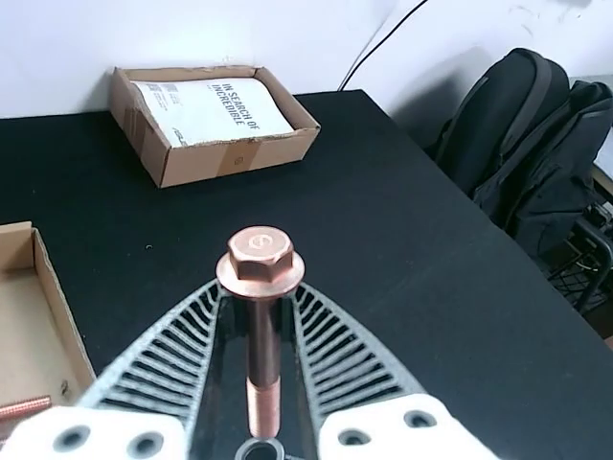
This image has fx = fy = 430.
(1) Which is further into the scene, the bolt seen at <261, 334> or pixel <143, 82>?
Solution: pixel <143, 82>
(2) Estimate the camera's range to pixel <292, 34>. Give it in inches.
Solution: 20.6
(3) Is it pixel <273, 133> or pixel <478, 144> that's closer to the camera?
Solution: pixel <273, 133>
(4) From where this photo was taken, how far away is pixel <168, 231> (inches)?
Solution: 14.6
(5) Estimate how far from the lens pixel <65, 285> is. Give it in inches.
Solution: 12.0
